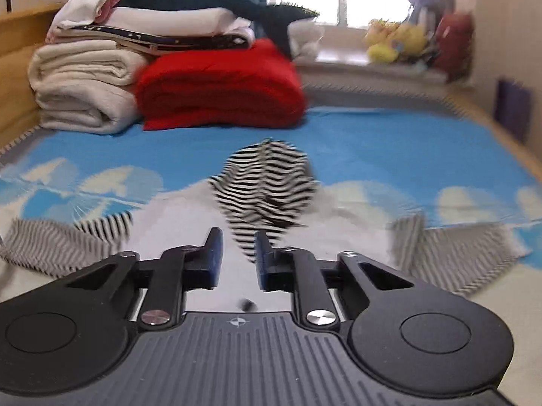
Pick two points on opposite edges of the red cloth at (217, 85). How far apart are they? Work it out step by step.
Actual size ~ 24.4 cm
Opposite edges: (212, 50), (224, 123)
Apparent size = sqrt((224 - 212)**2 + (123 - 50)**2) = 74 px
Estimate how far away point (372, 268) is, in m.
0.08
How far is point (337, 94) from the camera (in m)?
1.17
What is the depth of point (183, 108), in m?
0.91
